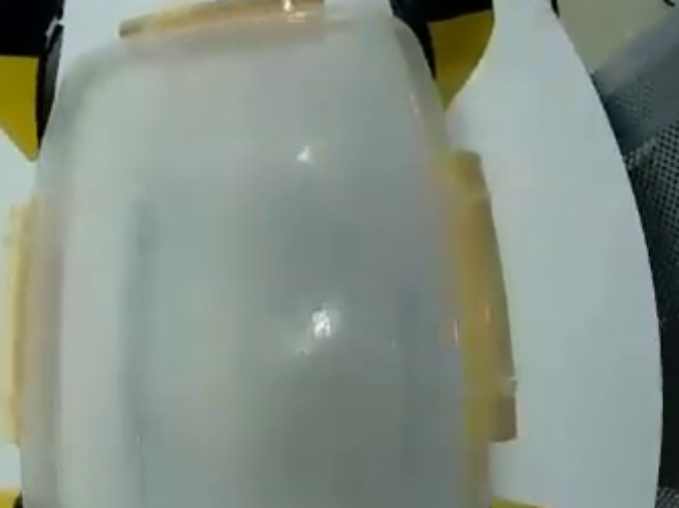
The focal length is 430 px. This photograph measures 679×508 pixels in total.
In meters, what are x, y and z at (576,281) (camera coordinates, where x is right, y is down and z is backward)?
(0.100, 0.009, -0.161)

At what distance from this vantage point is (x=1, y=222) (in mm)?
169

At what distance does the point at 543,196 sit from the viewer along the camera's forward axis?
0.565ft

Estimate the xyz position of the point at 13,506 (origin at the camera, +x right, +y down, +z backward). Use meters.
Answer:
(-0.070, 0.055, -0.062)

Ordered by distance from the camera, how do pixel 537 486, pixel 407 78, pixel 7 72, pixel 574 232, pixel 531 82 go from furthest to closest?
pixel 531 82 → pixel 574 232 → pixel 537 486 → pixel 407 78 → pixel 7 72

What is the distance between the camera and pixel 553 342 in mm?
154

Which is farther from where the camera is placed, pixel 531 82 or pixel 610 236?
pixel 531 82

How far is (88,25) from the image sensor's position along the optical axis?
0.211 meters

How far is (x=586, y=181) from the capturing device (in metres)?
0.175

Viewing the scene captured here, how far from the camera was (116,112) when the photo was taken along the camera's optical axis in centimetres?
10.2

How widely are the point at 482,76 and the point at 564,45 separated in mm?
69

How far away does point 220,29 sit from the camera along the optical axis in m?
0.105

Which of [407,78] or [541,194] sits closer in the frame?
[407,78]

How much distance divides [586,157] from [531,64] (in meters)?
0.057

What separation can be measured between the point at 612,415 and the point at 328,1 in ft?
0.789

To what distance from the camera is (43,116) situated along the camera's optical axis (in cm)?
9.1

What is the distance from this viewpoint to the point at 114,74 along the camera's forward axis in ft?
0.340

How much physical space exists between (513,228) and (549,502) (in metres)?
0.110

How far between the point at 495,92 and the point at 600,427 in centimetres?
15.4

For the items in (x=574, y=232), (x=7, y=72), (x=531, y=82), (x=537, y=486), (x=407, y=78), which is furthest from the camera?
(x=531, y=82)

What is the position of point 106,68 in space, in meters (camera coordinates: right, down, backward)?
(-0.064, -0.056, -0.104)

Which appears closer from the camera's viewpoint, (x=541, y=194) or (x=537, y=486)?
(x=537, y=486)
